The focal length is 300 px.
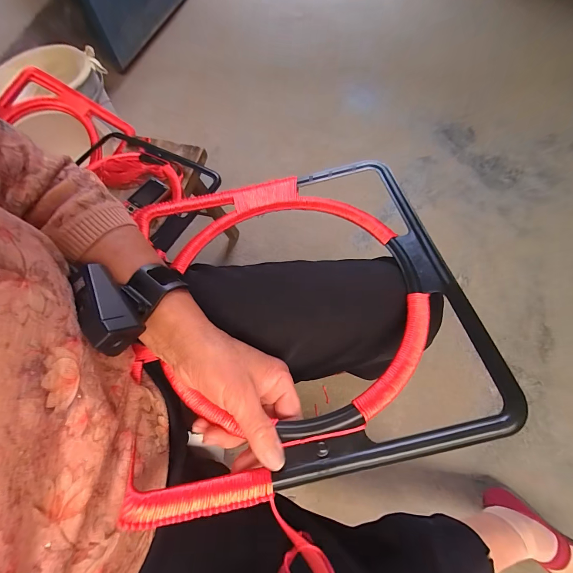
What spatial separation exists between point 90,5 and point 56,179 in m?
1.495

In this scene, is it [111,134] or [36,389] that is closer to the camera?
[36,389]

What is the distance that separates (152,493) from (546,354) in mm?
962

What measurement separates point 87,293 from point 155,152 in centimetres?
56.9

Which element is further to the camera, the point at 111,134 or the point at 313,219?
the point at 313,219

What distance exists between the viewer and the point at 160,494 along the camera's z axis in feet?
0.722

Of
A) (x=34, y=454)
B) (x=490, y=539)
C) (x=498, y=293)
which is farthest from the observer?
(x=498, y=293)

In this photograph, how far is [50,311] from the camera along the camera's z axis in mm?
186

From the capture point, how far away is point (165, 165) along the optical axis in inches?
25.51

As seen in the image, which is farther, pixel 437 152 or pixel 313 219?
pixel 437 152

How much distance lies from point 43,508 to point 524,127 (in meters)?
1.559

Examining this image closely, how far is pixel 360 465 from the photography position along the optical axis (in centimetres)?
22.4

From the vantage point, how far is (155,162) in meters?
0.661

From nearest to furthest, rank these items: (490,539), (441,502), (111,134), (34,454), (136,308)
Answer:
(34,454) → (136,308) → (490,539) → (441,502) → (111,134)

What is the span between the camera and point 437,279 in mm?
290

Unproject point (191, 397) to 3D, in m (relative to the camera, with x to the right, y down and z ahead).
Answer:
(-0.084, 0.098, 0.260)

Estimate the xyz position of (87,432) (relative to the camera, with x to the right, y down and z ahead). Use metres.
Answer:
(-0.128, 0.094, 0.188)

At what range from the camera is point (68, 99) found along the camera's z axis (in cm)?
74.3

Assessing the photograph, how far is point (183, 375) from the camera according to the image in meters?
0.247

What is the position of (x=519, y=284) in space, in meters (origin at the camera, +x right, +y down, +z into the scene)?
(0.689, -0.004, 0.878)

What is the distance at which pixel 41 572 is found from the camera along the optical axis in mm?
158

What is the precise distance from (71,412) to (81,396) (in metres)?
0.010

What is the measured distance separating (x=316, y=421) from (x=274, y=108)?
1.799 meters
